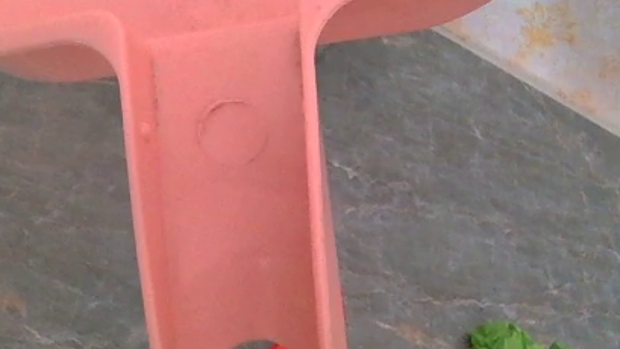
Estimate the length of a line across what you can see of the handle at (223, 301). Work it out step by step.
Actual size ≈ 2.4 cm
Edges: (146, 311), (339, 288)
Size in the image = √((339 - 146)² + (311 - 288)²) = 194 px
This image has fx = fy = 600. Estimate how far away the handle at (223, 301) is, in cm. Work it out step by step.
Distance = focal length · actual size / size in the image = 600 · 2.4 / 194 = 7.4 cm
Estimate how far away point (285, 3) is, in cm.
11.2
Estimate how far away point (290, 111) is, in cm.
7.7
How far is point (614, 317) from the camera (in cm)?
42.7
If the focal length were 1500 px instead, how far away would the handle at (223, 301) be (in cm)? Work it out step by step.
Distance = focal length · actual size / size in the image = 1500 · 2.4 / 194 = 18.6 cm
